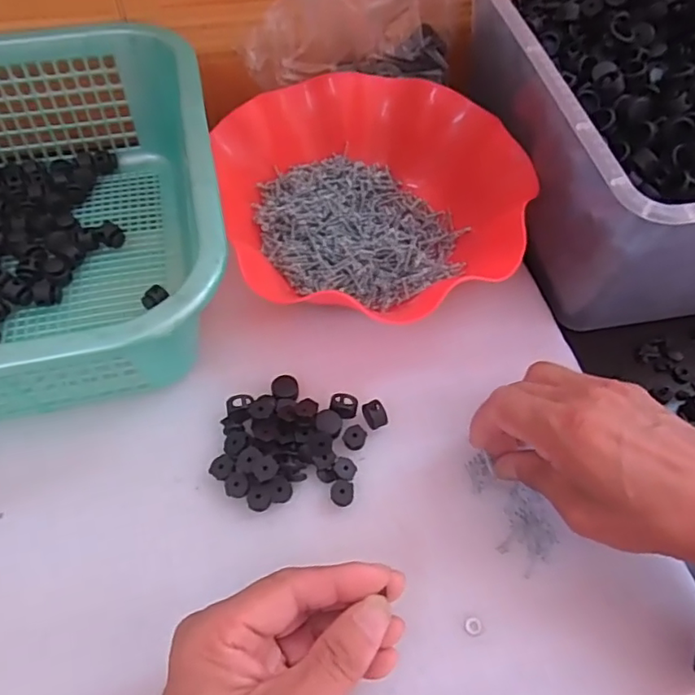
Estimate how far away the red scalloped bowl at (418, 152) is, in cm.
40.5
